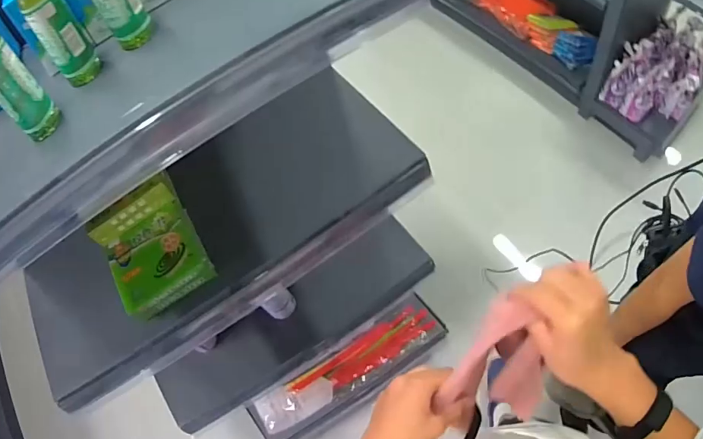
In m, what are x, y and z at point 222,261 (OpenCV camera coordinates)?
(-0.182, 0.062, 0.642)

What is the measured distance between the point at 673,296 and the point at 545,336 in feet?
0.884

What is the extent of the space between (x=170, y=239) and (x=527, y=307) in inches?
18.33

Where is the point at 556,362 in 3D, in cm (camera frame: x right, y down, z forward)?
(19.5, 14.4, 40.7)

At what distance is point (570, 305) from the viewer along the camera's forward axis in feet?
1.278

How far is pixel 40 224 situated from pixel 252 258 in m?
0.336

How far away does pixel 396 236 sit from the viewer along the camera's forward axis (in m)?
1.023

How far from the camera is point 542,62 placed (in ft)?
6.853

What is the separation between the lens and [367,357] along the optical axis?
148.0 cm

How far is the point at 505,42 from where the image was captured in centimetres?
229.4

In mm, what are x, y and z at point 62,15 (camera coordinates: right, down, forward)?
(-261, -170, 327)

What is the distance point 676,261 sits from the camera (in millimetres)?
499

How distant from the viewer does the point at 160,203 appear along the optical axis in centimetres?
63.9

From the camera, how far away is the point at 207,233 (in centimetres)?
67.2

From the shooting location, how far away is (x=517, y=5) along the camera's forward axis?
2113mm
